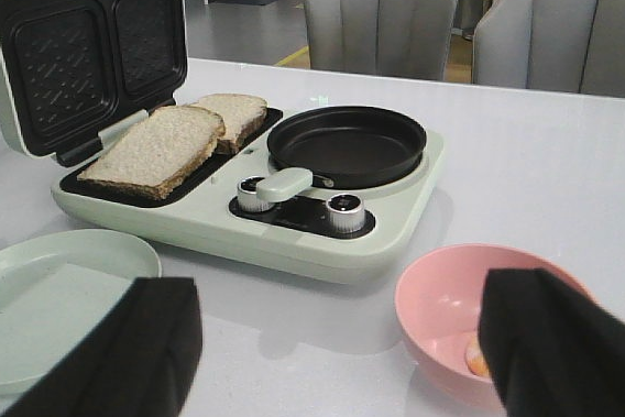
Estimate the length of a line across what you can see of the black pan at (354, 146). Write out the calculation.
Actual size ≈ 15.5 cm
Edge pixels: (269, 147), (423, 147)
Apparent size = 423 - 269 = 154 px
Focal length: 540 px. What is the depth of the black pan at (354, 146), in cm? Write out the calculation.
Distance = focal length × actual size / apparent size = 540 × 15.5 / 154 = 54.4 cm
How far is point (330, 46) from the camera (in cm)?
180.2
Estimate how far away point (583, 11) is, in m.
1.232
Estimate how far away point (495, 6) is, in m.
1.246
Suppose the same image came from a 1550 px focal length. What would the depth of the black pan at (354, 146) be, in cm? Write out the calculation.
Distance = focal length × actual size / apparent size = 1550 × 15.5 / 154 = 156.0 cm
